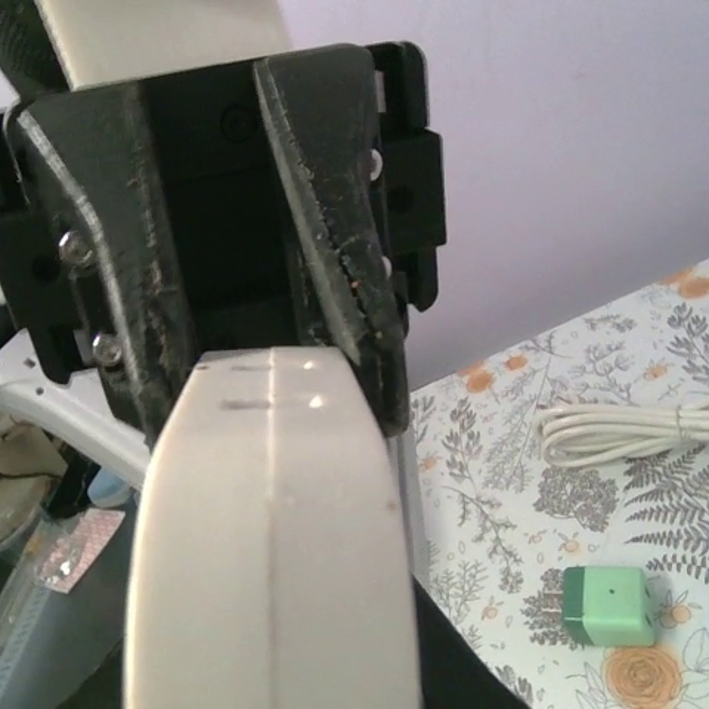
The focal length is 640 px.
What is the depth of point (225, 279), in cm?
14.2
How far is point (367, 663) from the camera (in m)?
0.054
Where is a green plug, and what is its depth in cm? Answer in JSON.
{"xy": [607, 621], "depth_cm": 36.1}
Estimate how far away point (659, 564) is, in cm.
39.3
